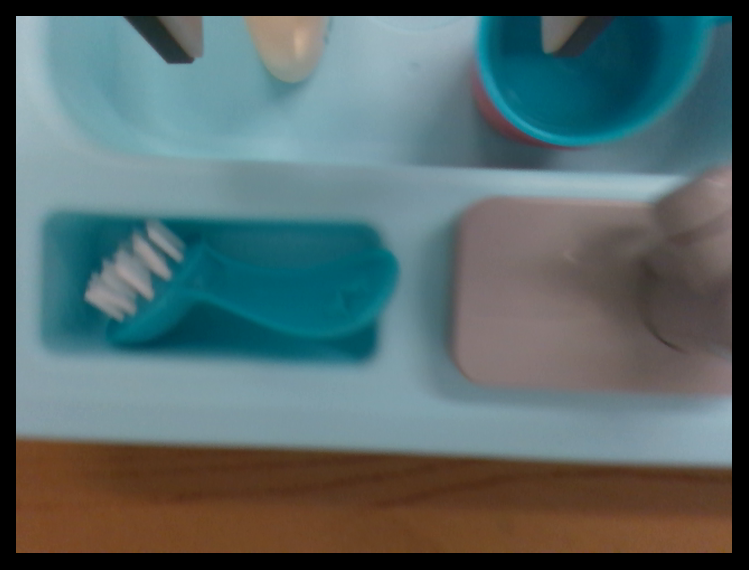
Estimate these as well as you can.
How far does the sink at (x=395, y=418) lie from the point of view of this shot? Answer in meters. Around 0.191 metres.
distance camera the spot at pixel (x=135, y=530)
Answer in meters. The spot at pixel (x=135, y=530) sits about 0.291 metres away.
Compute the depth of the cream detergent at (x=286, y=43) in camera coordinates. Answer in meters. Close to 0.198 metres.
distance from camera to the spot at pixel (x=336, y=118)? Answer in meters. Its depth is about 0.249 metres.
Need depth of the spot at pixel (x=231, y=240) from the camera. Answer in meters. The camera is 0.205 metres from the spot at pixel (x=231, y=240).
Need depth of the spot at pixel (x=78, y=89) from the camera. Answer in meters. Somewhere near 0.202 metres.
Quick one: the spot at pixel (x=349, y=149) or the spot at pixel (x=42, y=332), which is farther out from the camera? The spot at pixel (x=349, y=149), I'd say.
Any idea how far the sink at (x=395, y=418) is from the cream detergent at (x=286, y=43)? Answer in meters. Best guess: 0.111 metres.
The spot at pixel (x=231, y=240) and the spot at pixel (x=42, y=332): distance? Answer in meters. Close to 0.057 metres.
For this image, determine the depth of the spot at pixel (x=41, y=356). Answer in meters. About 0.189 metres.
